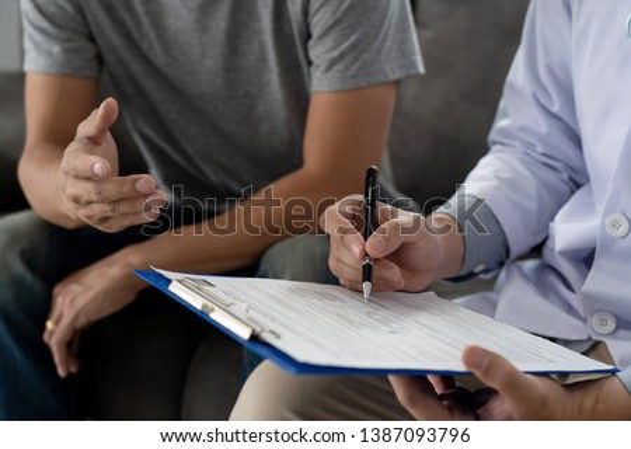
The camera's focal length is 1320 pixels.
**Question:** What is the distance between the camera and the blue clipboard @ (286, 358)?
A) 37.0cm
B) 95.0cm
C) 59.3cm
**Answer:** B

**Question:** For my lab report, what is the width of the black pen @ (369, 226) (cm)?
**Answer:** 1.0cm

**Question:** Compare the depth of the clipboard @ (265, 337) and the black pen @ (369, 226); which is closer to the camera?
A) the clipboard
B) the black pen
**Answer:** A

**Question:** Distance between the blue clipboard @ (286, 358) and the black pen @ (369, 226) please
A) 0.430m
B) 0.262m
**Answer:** B

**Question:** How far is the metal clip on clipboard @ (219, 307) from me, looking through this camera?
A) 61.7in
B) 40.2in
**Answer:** B

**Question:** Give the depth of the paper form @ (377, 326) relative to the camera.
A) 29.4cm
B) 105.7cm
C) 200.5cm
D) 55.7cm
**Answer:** B

